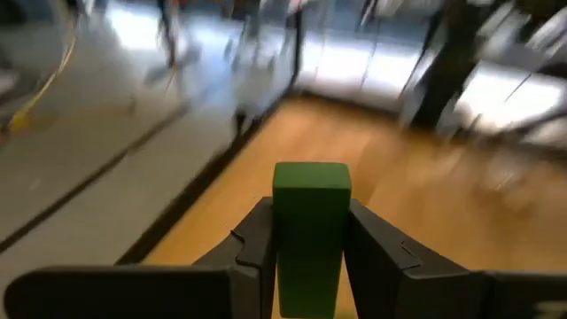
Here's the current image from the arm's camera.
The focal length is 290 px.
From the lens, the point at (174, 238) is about 19.0 in away.
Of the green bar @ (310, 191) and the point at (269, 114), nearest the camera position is the green bar @ (310, 191).
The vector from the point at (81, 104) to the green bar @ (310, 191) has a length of 121.2 in.
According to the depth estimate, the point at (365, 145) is 25.8 in from the camera.
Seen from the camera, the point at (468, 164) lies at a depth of 23.7 in.
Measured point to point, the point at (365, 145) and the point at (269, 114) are 10.1 in apart.
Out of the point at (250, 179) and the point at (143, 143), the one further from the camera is the point at (143, 143).
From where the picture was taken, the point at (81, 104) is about 99.0 in away.
